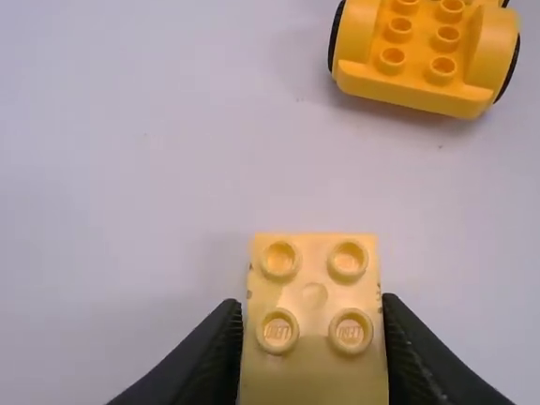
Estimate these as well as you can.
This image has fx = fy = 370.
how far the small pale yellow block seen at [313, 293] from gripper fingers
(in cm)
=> 1.0 cm
